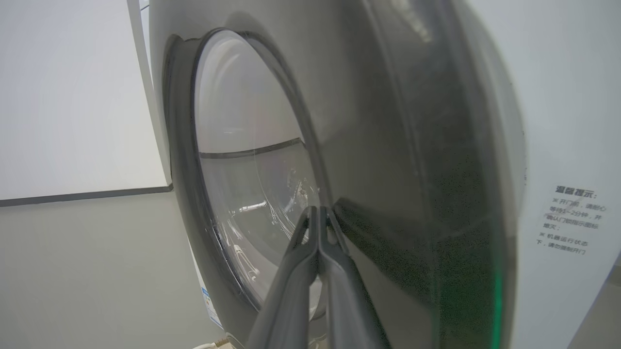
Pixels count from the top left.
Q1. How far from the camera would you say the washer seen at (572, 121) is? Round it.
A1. Roughly 5 in.

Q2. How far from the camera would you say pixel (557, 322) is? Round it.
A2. Roughly 6 in.

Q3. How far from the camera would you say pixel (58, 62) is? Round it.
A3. Roughly 40 in.

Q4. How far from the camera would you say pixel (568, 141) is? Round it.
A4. Roughly 5 in.

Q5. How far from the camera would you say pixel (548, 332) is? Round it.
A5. Roughly 6 in.

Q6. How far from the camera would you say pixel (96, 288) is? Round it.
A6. Roughly 29 in.

